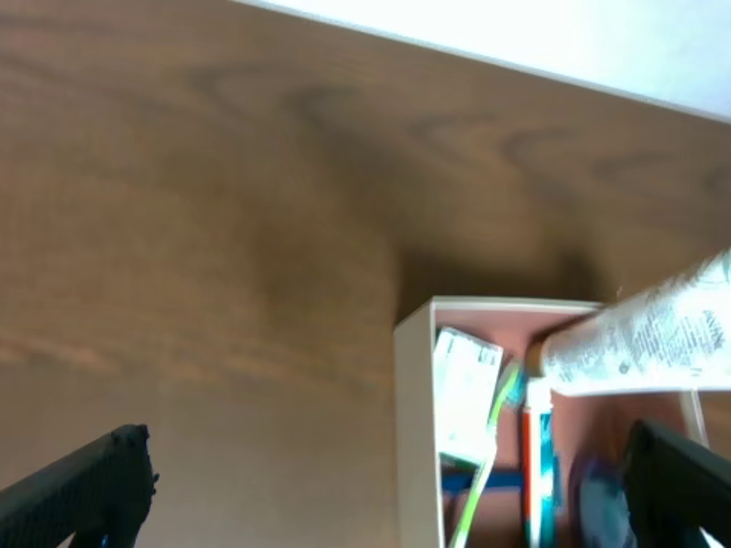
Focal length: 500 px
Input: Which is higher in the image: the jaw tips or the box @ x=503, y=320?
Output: the box @ x=503, y=320
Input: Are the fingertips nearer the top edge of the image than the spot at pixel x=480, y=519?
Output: yes
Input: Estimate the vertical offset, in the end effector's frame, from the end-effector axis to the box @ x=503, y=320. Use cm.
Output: down by 11.8
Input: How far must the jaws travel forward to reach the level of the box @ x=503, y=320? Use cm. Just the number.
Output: 24.2
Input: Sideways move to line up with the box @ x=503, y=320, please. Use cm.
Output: right by 9.3
